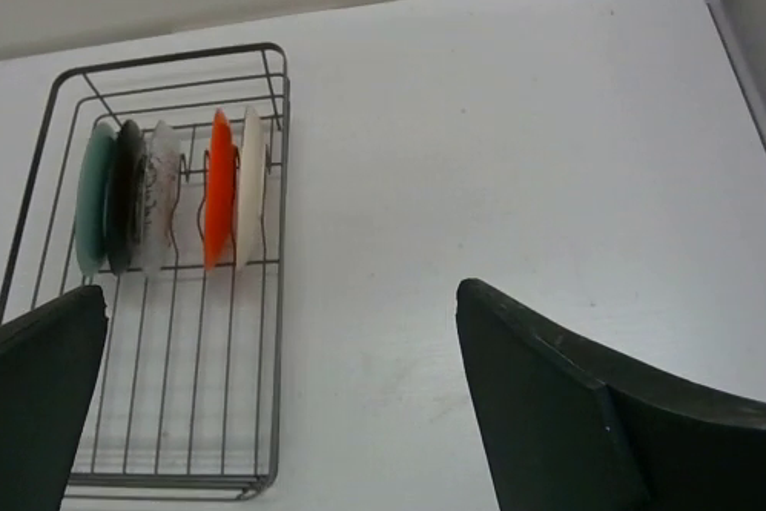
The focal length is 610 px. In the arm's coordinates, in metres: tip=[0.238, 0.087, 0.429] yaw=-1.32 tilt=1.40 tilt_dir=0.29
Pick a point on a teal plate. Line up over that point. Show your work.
Teal plate: pixel (102, 146)
Going straight down, the gripper lands at: (409, 481)
Gap right in the image ≈ -0.235 m
Gap up in the image ≈ 0.267 m
Image right, in the arm's axes = (cos(yaw), sin(yaw)) = (cos(-1.32), sin(-1.32)) = (0.248, -0.969)
Image up, in the arm's axes = (-sin(yaw), cos(yaw)) = (0.969, 0.248)
Move = gap right × image right + gap up × image up = -0.235 × (0.248, -0.969) + 0.267 × (0.969, 0.248) = (0.200, 0.294) m
New position = tip + move = (0.238, 0.087) + (0.200, 0.294) = (0.438, 0.381) m
Distance to move = √(0.200² + 0.294²) = 0.356 m
Already lined up (within 0.02 m)? 0.356 ≥ 0.02, so no
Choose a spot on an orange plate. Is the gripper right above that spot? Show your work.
Orange plate: pixel (221, 174)
Going straight down, the gripper lands at: (409, 481)
Gap right in the image ≈ -0.125 m
Gap up in the image ≈ 0.229 m
Image right, in the arm's axes = (cos(yaw), sin(yaw)) = (cos(-1.32), sin(-1.32)) = (0.248, -0.969)
Image up, in the arm's axes = (-sin(yaw), cos(yaw)) = (0.969, 0.248)
Move = gap right × image right + gap up × image up = -0.125 × (0.248, -0.969) + 0.229 × (0.969, 0.248) = (0.191, 0.178) m
New position = tip + move = (0.238, 0.087) + (0.191, 0.178) = (0.429, 0.265) m
Distance to move = √(0.191² + 0.178²) = 0.261 m
Lined up (within 0.02 m)? 0.261 ≥ 0.02, so no
